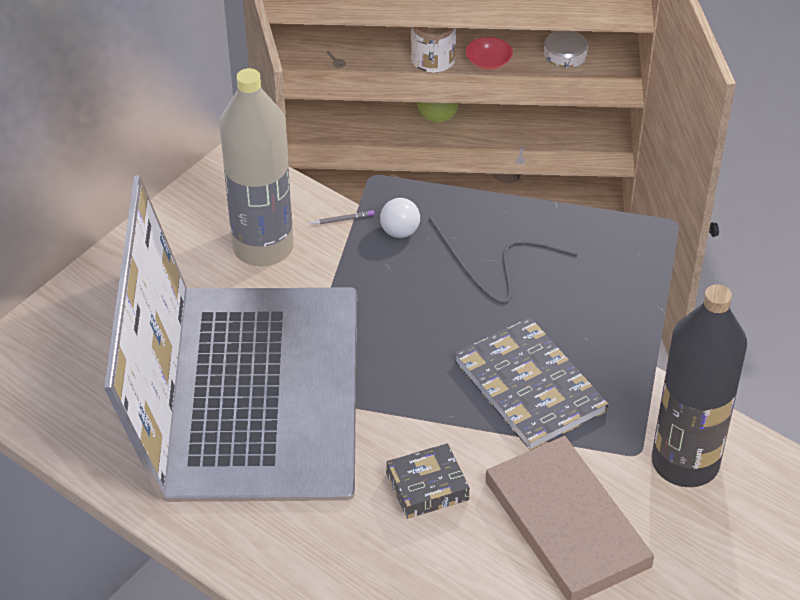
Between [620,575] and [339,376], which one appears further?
[339,376]

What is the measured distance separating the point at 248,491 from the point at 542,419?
1.276 ft

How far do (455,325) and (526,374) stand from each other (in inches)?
5.45

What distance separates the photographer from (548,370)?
2263 mm

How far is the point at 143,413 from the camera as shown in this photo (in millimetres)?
2087

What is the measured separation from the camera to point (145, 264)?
2.184 m

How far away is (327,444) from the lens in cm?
218.7

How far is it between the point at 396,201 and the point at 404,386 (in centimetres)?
30.0

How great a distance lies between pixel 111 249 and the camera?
2.442 meters

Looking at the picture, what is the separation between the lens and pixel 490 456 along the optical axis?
218.9 cm

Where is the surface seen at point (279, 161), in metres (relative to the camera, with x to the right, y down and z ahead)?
(-0.162, -0.186, 2.294)

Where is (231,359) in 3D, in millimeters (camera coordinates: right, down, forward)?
(-225, 79, 2283)

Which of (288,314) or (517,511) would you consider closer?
(517,511)

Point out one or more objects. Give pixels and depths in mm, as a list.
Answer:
- box (427, 480): 2128 mm
- bottle (256, 174): 2288 mm

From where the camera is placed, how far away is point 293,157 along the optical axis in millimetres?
3452

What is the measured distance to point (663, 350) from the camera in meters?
3.348

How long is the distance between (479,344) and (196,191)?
51.5 centimetres

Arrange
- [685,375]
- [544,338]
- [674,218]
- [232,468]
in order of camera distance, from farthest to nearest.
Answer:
1. [674,218]
2. [544,338]
3. [232,468]
4. [685,375]
